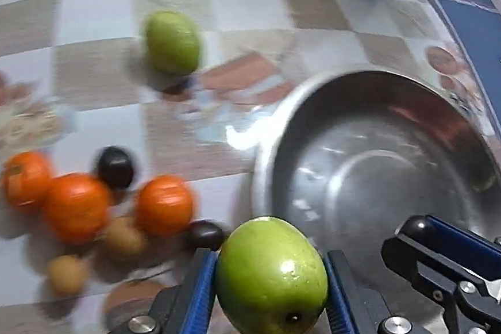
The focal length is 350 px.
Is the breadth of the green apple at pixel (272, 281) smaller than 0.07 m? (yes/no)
Yes.
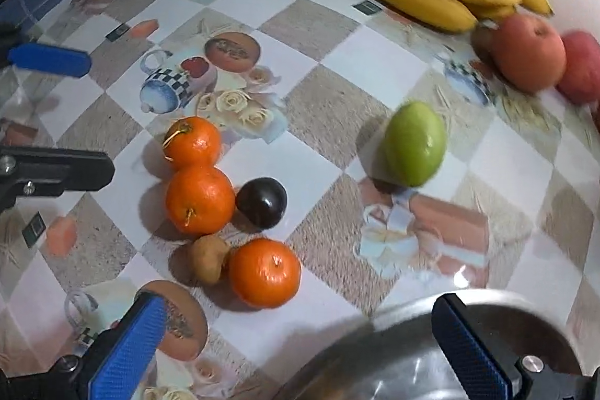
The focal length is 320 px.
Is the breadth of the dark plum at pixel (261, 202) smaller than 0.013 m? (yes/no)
No.
